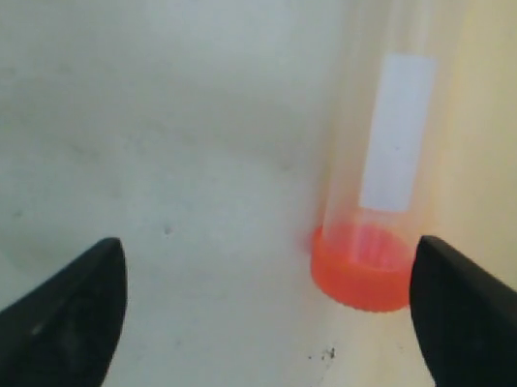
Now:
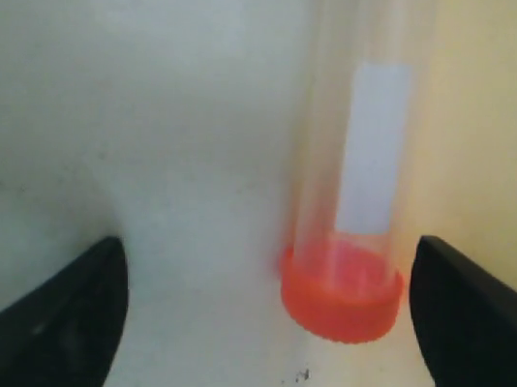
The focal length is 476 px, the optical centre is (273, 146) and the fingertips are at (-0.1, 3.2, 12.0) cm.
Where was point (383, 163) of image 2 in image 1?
[405, 148]
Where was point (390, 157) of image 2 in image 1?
[412, 142]
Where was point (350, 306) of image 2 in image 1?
[372, 276]
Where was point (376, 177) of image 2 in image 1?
[398, 160]
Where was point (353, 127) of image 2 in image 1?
[379, 113]
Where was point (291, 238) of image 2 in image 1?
[321, 219]
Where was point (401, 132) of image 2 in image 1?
[422, 119]
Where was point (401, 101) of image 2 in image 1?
[423, 91]
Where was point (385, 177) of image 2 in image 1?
[407, 160]
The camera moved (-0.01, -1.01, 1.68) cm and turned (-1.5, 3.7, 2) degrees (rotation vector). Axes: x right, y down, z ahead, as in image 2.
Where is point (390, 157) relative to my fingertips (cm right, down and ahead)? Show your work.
Same point in image 1: (412, 142)
Lens distortion: small
Corrected for the turn = (412, 142) rotated by (1.5, -3.7, -2) degrees = (379, 125)
Disparity in y = 125 − 157 = -32 px
Pixels from centre = 125 − 146 = -21 px
Depth = (focal length × move down − pixels from centre × move ahead) / disparity = (476 × (-1.01) − (-21) × 1.68) / (-32) = (-480.76 − (-35.28)) / (-32) = -445.48 / (-32) = 13.9 cm
Right of the camera = (x − centre x) × depth / focal length = (390 − 273) × 13.9 / 476 = 3.4 cm
Down from the camera = (y − centre y) × depth / focal length = (157 − 146) × 13.9 / 476 = 0.3 cm
From the fingertips = (right, down, depth) − fingertips = (3.4, 0.3, 13.9) − (-0.1, 3.2, 12.0) = (3.5, -2.9, 1.9) cm
Between the fingers? no
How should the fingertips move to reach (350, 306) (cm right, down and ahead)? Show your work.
Same point in image 1: (372, 276)
Lens distortion: small
Corrected for the turn = (372, 276) rotated by (1.5, -3.7, -2) degrees = (344, 258)
Disparity in y = 258 − 306 = -48 px
Pixels from centre = 258 − 146 = 112 px
Depth = (focal length × move down − pixels from centre × move ahead) / disparity = (476 × (-1.01) − 112 × 1.68) / (-48) = (-480.76 − 188.16) / (-48) = -668.92 / (-48) = 13.9 cm
Right of the camera = (x − centre x) × depth / focal length = (350 − 273) × 13.9 / 476 = 2.2 cm
Down from the camera = (y − centre y) × depth / focal length = (306 − 146) × 13.9 / 476 = 4.7 cm
From the fingertips = (right, down, depth) − fingertips = (2.2, 4.7, 13.9) − (-0.1, 3.2, 12.0) = (2.3, 1.5, 1.9) cm
Between the fingers? no
